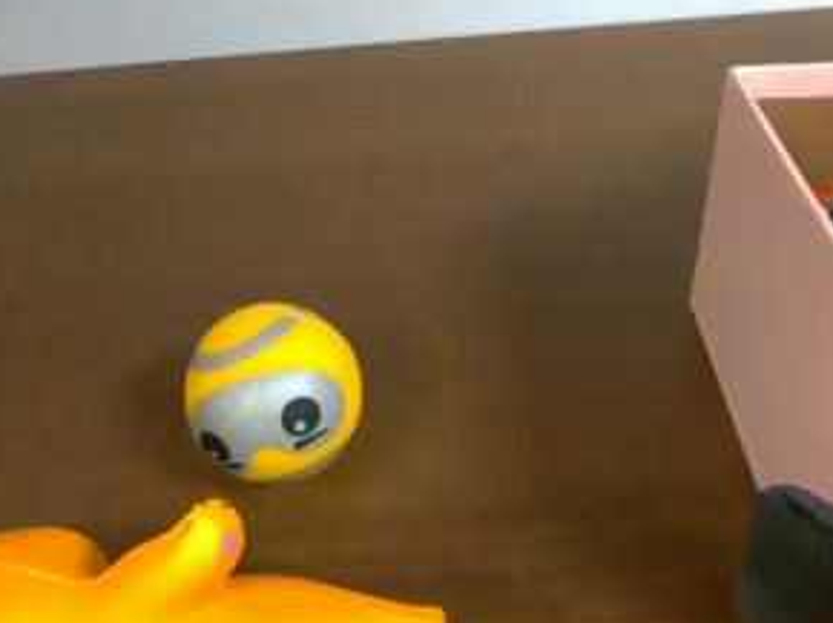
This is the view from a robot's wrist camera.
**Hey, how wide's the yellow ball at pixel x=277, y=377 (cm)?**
5.7cm

